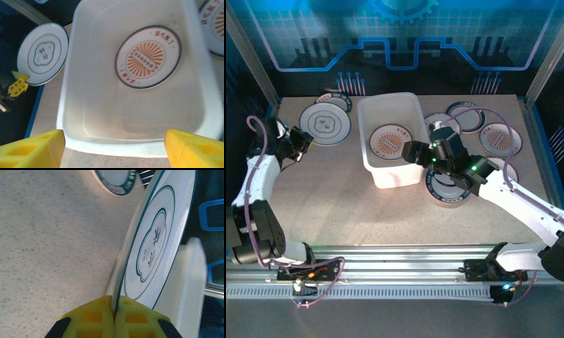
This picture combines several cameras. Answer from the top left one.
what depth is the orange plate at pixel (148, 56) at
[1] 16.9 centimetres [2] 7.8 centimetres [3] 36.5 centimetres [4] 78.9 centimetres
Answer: 3
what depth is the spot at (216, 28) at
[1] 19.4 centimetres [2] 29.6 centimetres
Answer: 2
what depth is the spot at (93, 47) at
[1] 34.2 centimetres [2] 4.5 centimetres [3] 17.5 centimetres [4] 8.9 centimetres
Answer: 1
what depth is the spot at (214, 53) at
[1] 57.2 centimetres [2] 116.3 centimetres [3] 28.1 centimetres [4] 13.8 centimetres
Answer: 3
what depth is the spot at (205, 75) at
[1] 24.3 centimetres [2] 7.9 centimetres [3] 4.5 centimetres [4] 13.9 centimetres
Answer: 4
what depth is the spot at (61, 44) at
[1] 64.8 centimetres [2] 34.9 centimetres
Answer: 2
